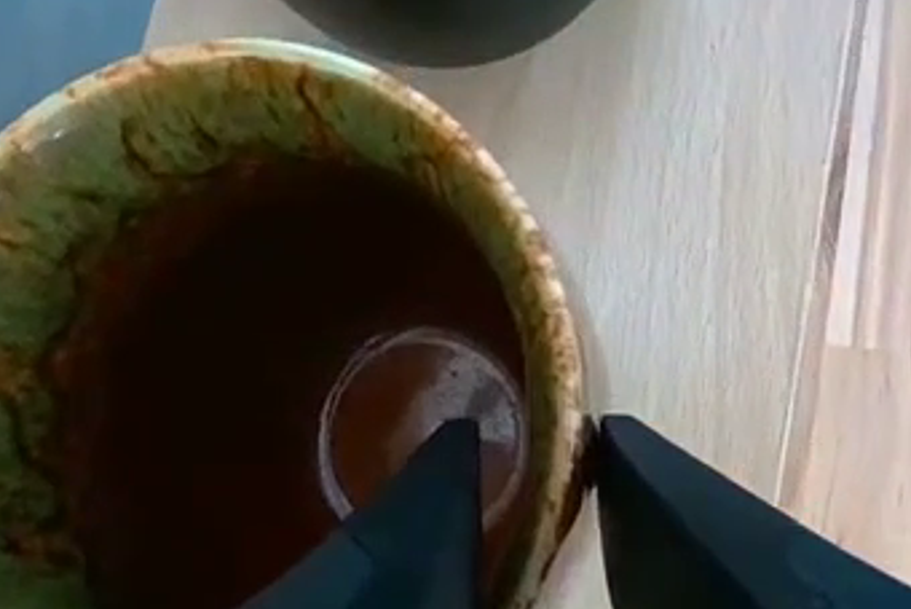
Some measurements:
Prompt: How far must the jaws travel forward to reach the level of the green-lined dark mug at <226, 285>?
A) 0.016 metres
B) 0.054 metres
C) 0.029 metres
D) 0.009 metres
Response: B)

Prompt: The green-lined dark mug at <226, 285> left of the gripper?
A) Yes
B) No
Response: A)

